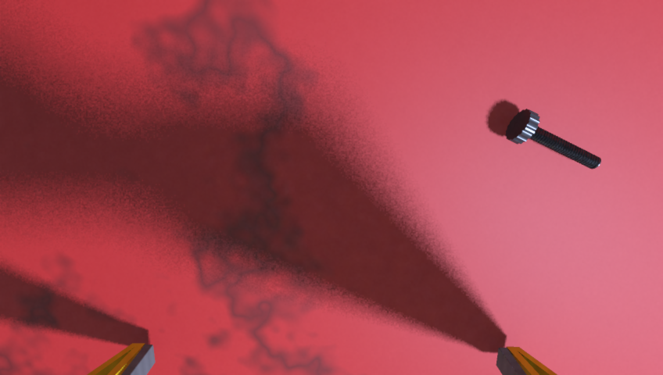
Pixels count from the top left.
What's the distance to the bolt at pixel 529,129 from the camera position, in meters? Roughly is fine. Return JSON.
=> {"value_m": 0.07}
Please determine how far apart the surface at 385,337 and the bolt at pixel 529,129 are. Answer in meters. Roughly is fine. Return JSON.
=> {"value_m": 0.06}
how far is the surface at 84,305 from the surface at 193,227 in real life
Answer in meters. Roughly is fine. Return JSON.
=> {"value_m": 0.04}
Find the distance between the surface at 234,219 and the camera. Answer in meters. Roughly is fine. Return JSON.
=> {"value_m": 0.08}
